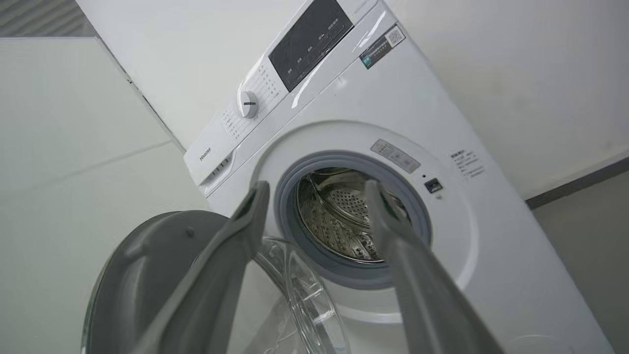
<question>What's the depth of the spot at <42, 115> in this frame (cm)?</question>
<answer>109.5 centimeters</answer>
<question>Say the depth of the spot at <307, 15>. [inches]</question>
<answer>15.4 inches</answer>
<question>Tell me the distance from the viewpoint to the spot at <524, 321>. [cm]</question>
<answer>43.1 centimeters</answer>
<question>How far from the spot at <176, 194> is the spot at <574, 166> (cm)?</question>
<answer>175.3 centimeters</answer>
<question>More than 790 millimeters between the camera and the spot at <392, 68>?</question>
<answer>no</answer>
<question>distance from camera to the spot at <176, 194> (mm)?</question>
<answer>1355 millimeters</answer>
